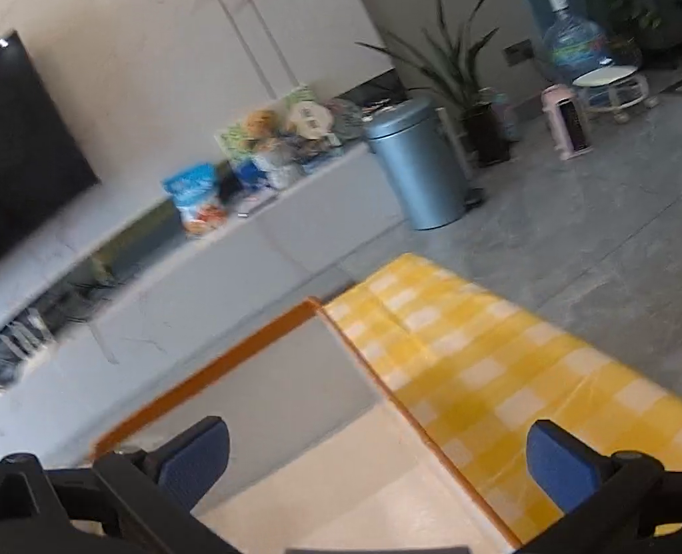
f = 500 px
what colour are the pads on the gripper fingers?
dark blue

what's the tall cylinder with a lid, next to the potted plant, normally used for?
holding trash

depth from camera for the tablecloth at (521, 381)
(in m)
0.34

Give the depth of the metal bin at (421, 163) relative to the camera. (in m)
1.50

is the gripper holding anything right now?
No, there's nothing between the gripper's fingers.

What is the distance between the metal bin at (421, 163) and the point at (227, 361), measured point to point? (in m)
1.26

